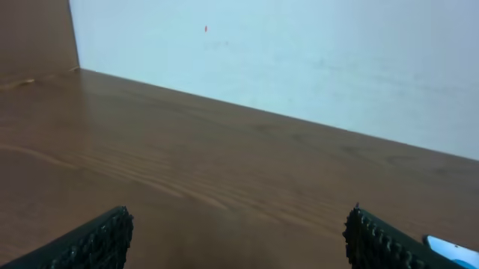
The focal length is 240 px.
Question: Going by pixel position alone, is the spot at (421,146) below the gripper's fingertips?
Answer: No.

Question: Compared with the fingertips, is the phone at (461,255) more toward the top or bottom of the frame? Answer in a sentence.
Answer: The phone at (461,255) is closer to the bottom edge than the fingertips.

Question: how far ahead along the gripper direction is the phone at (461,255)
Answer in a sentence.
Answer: The phone at (461,255) lies ahead of the gripper tips, along the gripper axis, by 140 millimeters.

